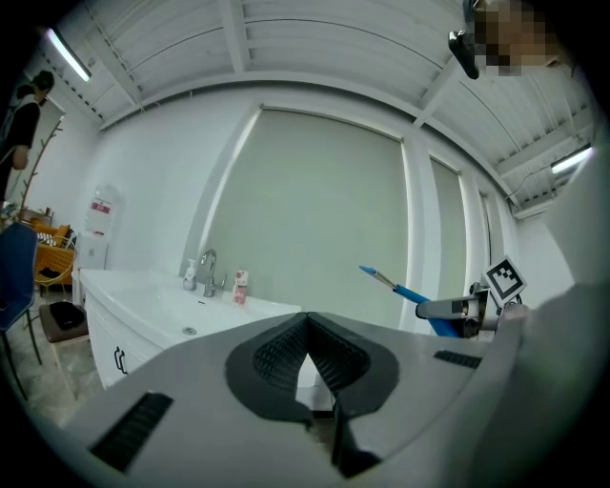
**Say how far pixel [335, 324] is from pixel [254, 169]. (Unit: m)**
The distance is about 1.227 metres.

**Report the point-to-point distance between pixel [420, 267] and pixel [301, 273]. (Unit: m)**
Around 0.872 metres.

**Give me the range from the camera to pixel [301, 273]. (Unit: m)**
0.933 metres, roughly.

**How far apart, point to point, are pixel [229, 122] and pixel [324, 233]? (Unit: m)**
Approximately 1.246 metres.

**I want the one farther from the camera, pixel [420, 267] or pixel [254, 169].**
Pixel [254, 169] is further.

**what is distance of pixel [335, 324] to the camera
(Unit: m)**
Close to 0.085 metres.

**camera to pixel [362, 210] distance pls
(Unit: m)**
It's roughly 1.037 metres from the lens.

